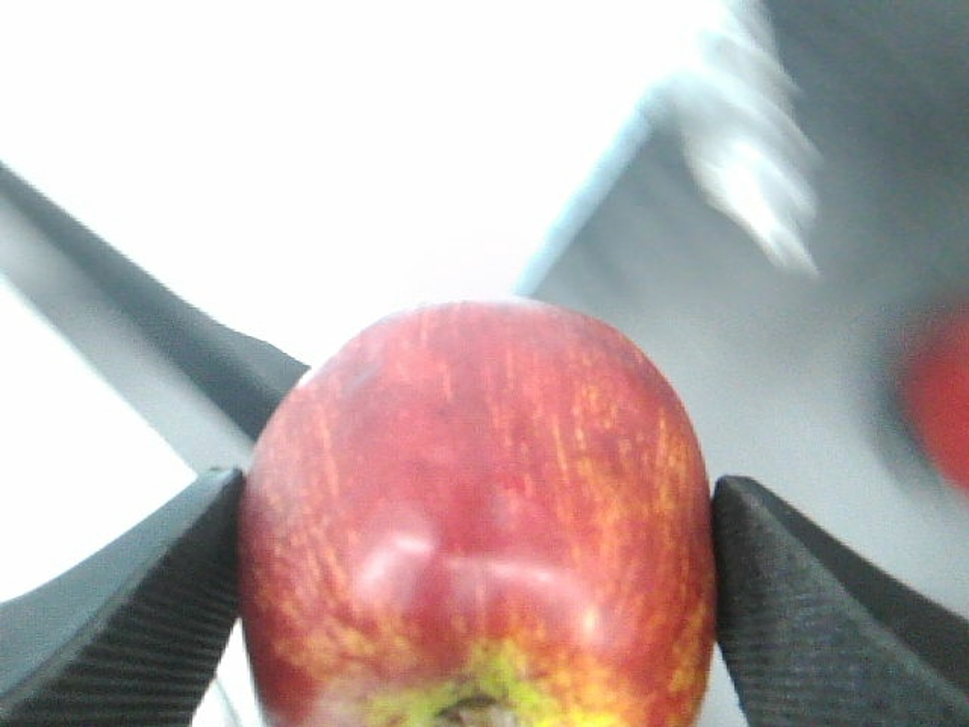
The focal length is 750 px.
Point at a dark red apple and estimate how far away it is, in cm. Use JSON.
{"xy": [476, 546], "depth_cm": 9.3}
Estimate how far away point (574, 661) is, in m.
0.09
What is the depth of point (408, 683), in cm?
9.4
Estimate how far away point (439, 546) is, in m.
0.09
